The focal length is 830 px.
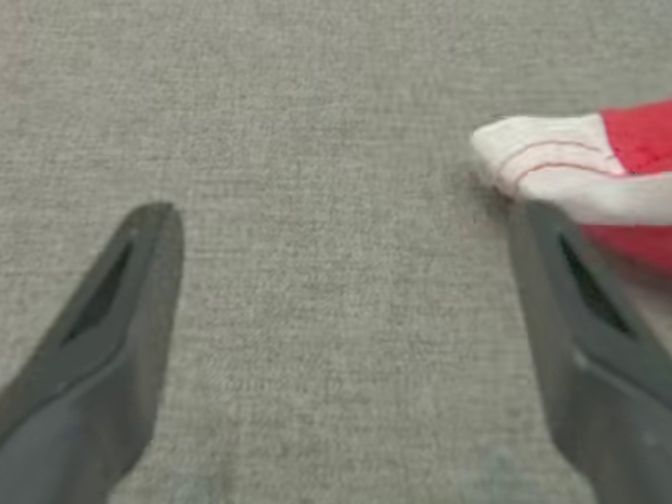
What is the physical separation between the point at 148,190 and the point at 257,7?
70 mm

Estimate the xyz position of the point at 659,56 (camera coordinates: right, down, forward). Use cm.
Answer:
(8.5, -5.1, 21.1)

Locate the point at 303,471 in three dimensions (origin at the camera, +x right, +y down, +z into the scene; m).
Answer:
(-0.006, 0.036, 0.146)

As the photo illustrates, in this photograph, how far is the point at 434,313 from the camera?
163mm

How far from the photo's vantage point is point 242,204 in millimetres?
179

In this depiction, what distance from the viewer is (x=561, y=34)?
0.22 metres

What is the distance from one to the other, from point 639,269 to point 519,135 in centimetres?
3.6

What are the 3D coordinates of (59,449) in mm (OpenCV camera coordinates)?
(-23, 16, 74)

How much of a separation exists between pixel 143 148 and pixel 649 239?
0.11 m

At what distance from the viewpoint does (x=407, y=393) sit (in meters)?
0.15

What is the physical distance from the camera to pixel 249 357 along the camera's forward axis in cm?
15.8

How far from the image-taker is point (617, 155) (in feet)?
0.54

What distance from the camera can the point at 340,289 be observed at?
16.6 cm

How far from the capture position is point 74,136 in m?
0.19

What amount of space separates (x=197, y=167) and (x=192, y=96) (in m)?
0.02

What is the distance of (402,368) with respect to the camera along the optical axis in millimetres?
157

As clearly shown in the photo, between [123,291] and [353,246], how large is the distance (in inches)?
3.43
